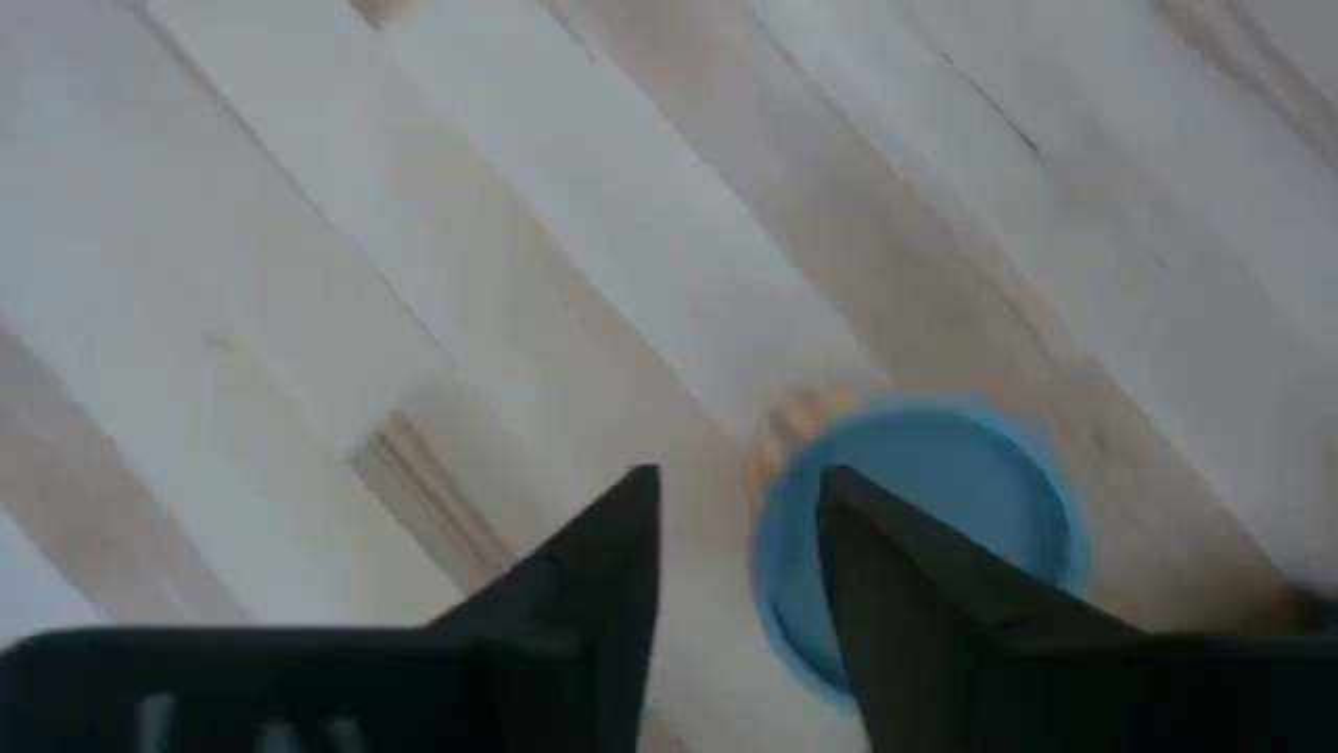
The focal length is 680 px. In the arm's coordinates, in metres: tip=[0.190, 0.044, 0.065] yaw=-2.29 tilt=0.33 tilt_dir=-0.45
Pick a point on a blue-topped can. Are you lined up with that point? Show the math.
Blue-topped can: pixel (966, 477)
Spot straight below the gripper: (739, 435)
Gap right in the picture ≈ 0.060 m
Gap up in the picture ≈ -0.010 m
Picture right, in the arm's axes = (cos(yaw), sin(yaw)) = (cos(-2.29), sin(-2.29)) = (-0.659, -0.752)
Picture up, in the arm's axes = (-sin(yaw), cos(yaw)) = (0.752, -0.659)
Move = gap right × picture right + gap up × picture up = 0.060 × (-0.659, -0.752) + (-0.010) × (0.752, -0.659) = (-0.047, -0.039) m
Target = tip + move = (0.190, 0.044) + (-0.047, -0.039) = (0.143, 0.005) m
Length of the move = √((-0.047)² + (-0.039)²) = 0.061 m
Lined up (within 0.02 m)? 0.061 ≥ 0.02, so no
